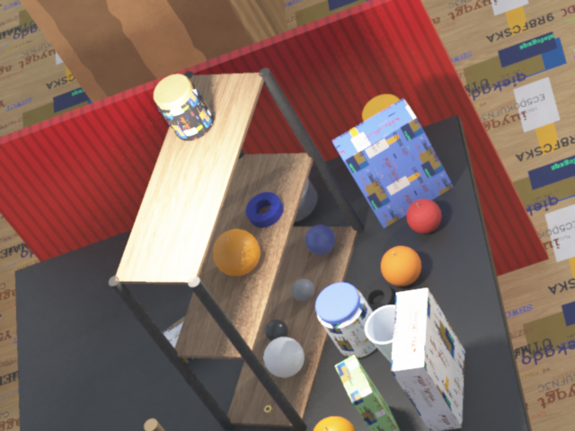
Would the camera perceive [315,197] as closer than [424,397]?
No

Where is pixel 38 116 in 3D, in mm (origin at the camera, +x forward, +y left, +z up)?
(5501, 664, 264)

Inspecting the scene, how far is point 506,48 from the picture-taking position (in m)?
5.002

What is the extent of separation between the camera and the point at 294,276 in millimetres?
3902

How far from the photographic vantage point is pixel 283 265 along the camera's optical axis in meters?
3.928

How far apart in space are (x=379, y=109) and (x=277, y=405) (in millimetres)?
593

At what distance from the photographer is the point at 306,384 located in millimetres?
3740

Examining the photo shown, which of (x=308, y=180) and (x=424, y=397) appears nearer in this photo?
(x=424, y=397)

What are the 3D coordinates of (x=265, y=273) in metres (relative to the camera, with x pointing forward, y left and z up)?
(3.619, 0.039, -0.101)

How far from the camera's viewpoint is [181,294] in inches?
157.20

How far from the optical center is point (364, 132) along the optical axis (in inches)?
148.14

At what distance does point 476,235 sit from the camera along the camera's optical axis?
3.803 metres

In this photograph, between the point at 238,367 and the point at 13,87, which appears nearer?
the point at 238,367

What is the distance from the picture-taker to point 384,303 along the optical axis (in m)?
3.767

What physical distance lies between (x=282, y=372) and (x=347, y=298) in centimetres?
18.6

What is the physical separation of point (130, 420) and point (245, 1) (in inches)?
56.03

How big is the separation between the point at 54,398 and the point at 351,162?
29.53 inches
